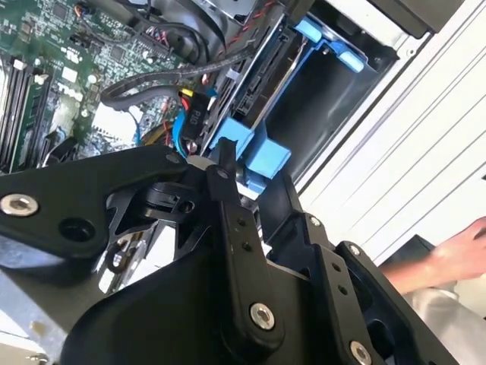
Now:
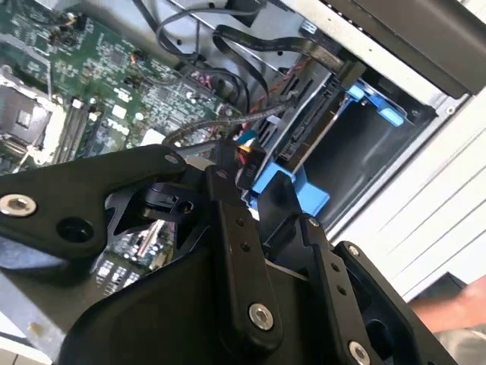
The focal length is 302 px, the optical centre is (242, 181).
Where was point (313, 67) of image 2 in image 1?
[271, 13]
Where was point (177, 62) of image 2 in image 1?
[129, 17]
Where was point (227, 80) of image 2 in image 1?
[185, 36]
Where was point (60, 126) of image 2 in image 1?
[3, 91]
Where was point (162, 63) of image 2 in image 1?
[113, 18]
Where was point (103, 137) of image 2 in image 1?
[55, 103]
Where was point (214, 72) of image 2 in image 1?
[169, 27]
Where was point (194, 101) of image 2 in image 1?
[150, 61]
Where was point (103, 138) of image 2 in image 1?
[55, 104]
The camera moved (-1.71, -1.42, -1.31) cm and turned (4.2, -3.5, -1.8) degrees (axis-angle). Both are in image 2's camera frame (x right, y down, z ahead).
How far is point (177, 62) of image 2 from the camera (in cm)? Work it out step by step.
In image 1: (129, 17)
Lens distortion: small
With the camera's turn undone = (129, 17) rotated by (-4.2, 3.5, 1.8) degrees = (158, 45)
Disparity in x = 158 - 177 = -19 px
Pixels from centre = 158 - 242 = -84 px
Depth = (focal length · move right - pixels from centre · move ahead) / disparity = (302 · (-1.71) - (-84) · (-1.31)) / (-19) = (-516.42 - 110.04) / (-19) = -626.46 / (-19) = 33.0 cm
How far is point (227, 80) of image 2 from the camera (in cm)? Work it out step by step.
In image 1: (185, 36)
Lens distortion: small
With the camera's turn undone = (185, 36) rotated by (-4.2, 3.5, 1.8) degrees = (209, 62)
Disparity in x = 209 - 227 = -18 px
Pixels from centre = 209 - 242 = -33 px
Depth = (focal length · move right - pixels from centre · move ahead) / disparity = (302 · (-1.71) - (-33) · (-1.31)) / (-18) = (-516.42 - 43.23) / (-18) = -559.65 / (-18) = 31.1 cm
